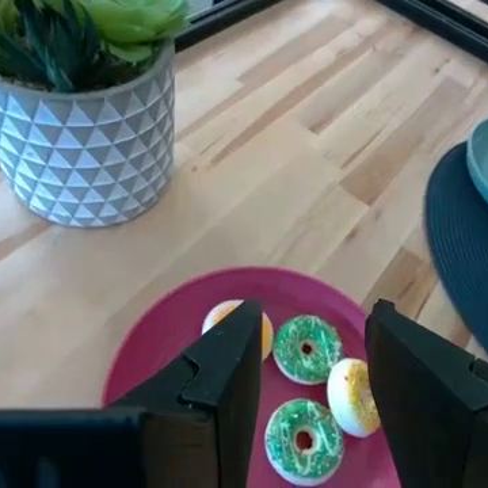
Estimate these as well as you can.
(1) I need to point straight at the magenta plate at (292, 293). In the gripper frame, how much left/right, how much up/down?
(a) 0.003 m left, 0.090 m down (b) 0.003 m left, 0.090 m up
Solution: a
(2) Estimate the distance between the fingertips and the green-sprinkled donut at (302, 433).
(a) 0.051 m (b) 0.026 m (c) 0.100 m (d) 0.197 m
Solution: d
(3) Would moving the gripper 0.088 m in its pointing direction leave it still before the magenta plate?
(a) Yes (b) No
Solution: a
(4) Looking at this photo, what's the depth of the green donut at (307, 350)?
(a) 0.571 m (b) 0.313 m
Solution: b
